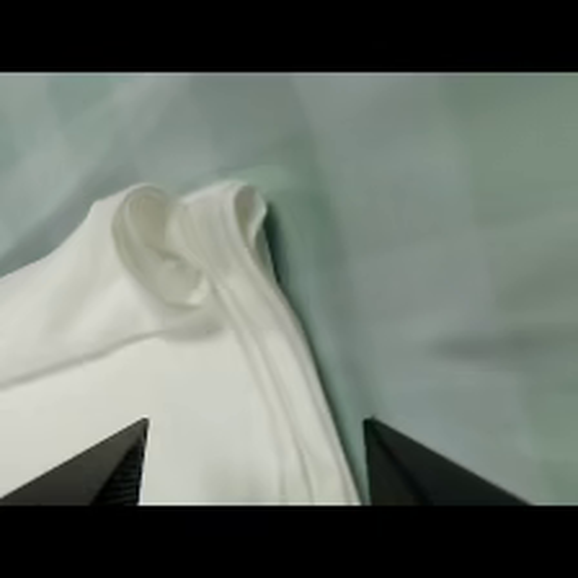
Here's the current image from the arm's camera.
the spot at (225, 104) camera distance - 18.8 cm
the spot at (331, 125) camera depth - 16.6 cm
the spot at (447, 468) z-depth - 15.2 cm
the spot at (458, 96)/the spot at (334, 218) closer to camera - the spot at (458, 96)
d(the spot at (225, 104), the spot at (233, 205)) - 3.2 cm
